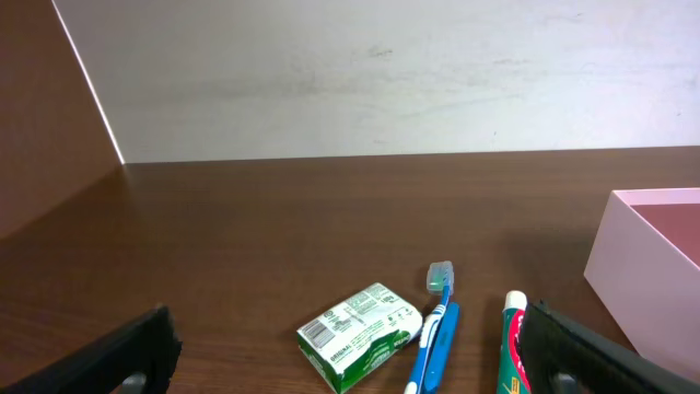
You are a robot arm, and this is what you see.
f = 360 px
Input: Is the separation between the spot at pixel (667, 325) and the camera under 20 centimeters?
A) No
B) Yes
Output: A) No
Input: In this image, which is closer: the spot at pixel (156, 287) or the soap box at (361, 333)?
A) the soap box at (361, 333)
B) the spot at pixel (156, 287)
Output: A) the soap box at (361, 333)
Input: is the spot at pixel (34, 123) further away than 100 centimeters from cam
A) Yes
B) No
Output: B) No
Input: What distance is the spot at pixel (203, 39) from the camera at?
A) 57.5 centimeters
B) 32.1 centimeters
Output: A) 57.5 centimeters
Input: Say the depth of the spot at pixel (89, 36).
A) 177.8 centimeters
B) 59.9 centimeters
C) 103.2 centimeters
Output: B) 59.9 centimeters
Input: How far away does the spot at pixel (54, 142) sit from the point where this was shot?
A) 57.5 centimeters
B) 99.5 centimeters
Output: A) 57.5 centimeters
